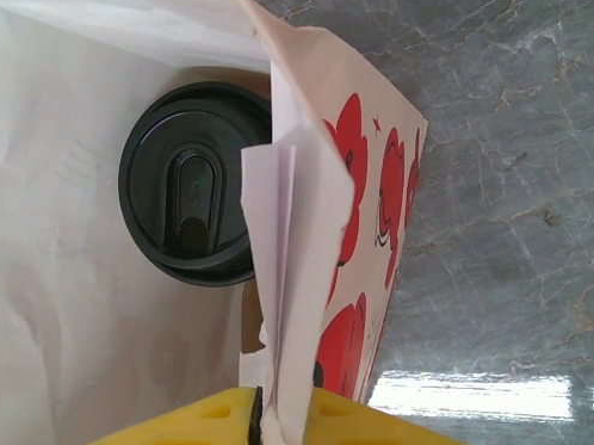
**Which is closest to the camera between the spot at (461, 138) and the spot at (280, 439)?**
The spot at (280, 439)

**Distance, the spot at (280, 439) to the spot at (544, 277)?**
Approx. 26.3 cm

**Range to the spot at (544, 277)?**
Approx. 27.9 cm

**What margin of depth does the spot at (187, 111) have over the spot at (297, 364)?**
Approx. 11.4 cm

